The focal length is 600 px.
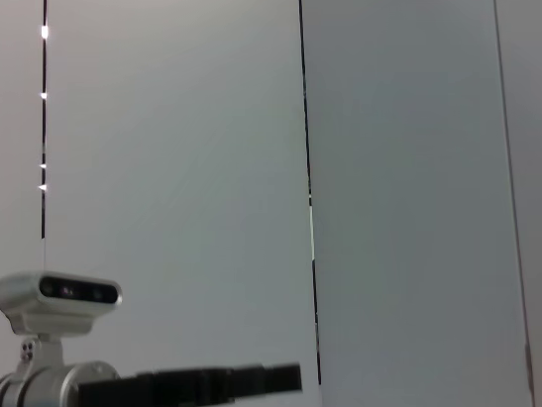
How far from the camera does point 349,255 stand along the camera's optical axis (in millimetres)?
880

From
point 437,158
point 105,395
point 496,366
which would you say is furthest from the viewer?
point 437,158

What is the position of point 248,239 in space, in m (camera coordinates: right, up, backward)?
(-0.035, -0.056, -0.932)

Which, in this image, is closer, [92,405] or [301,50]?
[92,405]

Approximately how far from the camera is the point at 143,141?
89.3cm

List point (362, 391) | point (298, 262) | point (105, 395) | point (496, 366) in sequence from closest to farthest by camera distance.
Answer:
1. point (105, 395)
2. point (496, 366)
3. point (362, 391)
4. point (298, 262)

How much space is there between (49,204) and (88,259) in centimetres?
9.1

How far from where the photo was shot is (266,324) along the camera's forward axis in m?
0.92

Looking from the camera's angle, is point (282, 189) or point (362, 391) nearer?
point (362, 391)

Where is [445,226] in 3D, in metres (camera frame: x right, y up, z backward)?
(0.206, -0.027, -0.702)

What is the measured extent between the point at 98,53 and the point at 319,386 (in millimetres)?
602

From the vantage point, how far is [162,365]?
856mm

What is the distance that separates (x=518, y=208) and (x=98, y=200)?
0.55 meters

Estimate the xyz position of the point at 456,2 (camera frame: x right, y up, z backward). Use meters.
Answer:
(0.216, 0.235, -0.703)

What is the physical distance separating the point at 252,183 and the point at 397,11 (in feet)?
1.09

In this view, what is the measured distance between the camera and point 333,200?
3.028 ft

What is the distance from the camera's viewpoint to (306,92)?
3.304ft

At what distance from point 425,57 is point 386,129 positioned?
0.11 m

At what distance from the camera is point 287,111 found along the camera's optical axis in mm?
993

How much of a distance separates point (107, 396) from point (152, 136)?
22.17 inches

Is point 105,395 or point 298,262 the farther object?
point 298,262

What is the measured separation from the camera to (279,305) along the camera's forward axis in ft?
3.07

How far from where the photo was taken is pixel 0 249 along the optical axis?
31.44 inches
